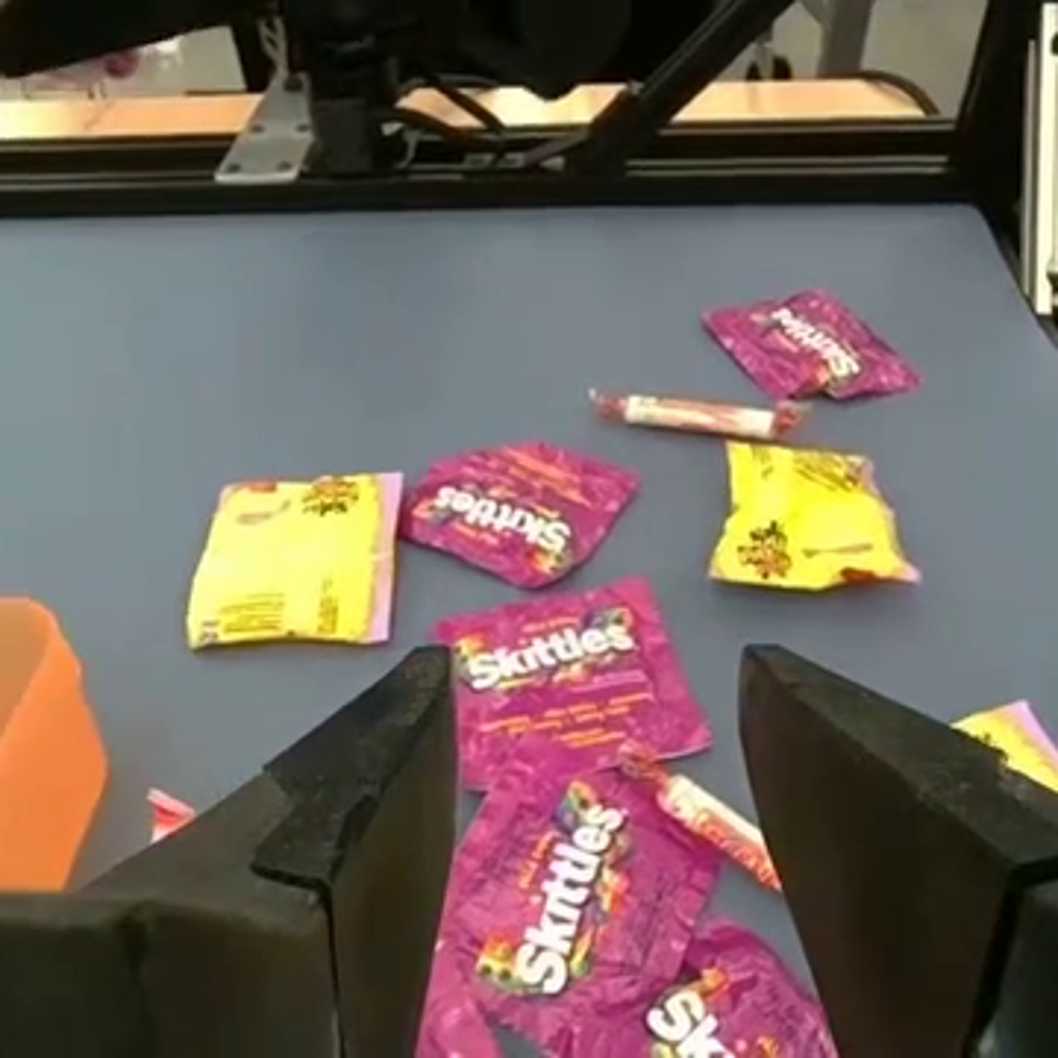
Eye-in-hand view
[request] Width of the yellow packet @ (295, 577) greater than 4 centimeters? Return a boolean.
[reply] True
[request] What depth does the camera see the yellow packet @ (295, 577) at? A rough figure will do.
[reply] Approx. 0.36 meters
